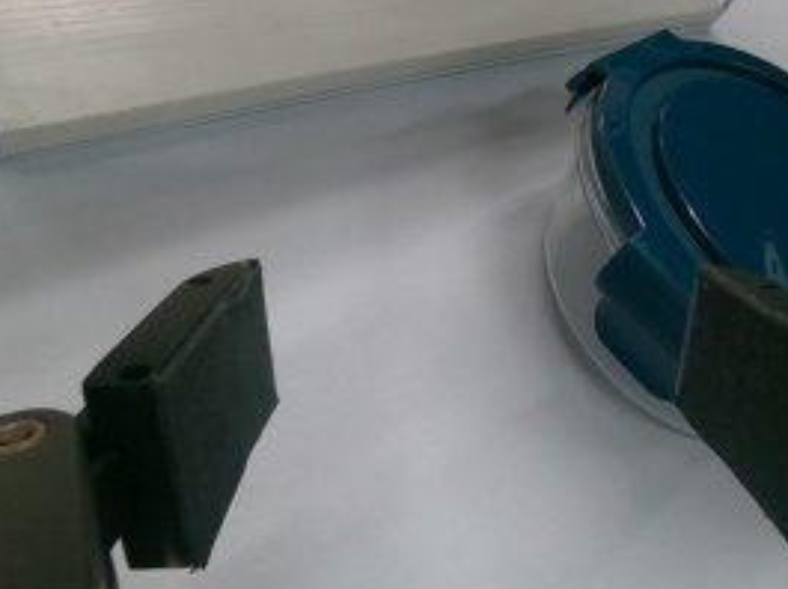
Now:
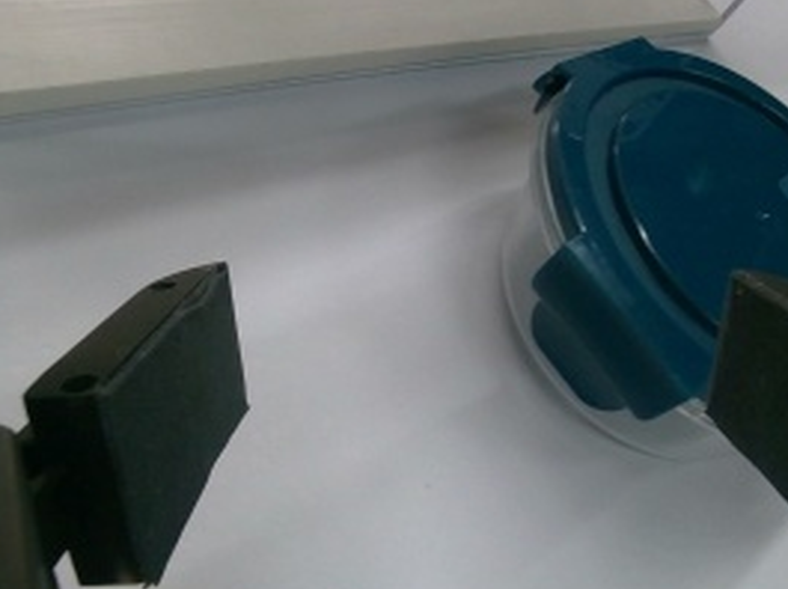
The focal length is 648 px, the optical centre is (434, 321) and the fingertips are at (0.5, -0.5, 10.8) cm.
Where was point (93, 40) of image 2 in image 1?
[123, 67]
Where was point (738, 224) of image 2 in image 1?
[785, 207]
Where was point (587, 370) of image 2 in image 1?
[659, 367]
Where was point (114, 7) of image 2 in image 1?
[139, 33]
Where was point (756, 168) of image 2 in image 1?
out of view
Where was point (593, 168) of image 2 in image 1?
[642, 161]
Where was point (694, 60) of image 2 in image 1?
[720, 49]
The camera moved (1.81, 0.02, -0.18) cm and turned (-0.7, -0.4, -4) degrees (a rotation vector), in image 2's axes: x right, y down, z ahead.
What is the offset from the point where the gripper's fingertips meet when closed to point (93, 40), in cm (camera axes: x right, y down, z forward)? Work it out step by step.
Same point in image 1: (123, 67)
Lens distortion: small
Without the rotation = (123, 67) rotated by (0.7, 0.4, 4) degrees = (146, 38)
Parallax in x = 146 - 93 = 53 px
Pixels from centre = 146 - 434 = -288 px
Depth = (focal length * move right - pixels from centre * move ahead) / parallax = (648 * 1.81 - (-288) * (-0.18)) / 53 = (1172.88 - 51.84) / 53 = 1121.04 / 53 = 21.2 cm
Right of the camera ≈ -11.3 cm
Down from the camera ≈ -9.3 cm
Offset = (right, down, depth) - fingertips = (-11.3, -9.3, 21.2) - (0.5, -0.5, 10.8) = (-11.8, -8.8, 10.4) cm
If I closed now, would that point be between the fingertips? no
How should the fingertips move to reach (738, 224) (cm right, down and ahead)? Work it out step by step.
Same point in image 1: (785, 207)
Lens distortion: small
Without the rotation = (785, 207) rotated by (0.7, 0.4, 4) degrees = (799, 223)
Parallax in x = 799 - 738 = 61 px
Pixels from centre = 799 - 434 = 365 px
Depth = (focal length * move right - pixels from centre * move ahead) / parallax = (648 * 1.81 - 365 * (-0.18)) / 61 = (1172.88 - (-65.7)) / 61 = 1238.58 / 61 = 20.3 cm
Right of the camera = (x - centre x) * depth / focal length = (738 - 434) * 20.3 / 648 = 9.5 cm
Down from the camera = (y - centre y) * depth / focal length = (224 - 321) * 20.3 / 648 = -3.0 cm
Offset = (right, down, depth) - fingertips = (9.5, -3.0, 20.3) - (0.5, -0.5, 10.8) = (9.0, -2.5, 9.5) cm
If I closed now, would that point be between the fingertips? no
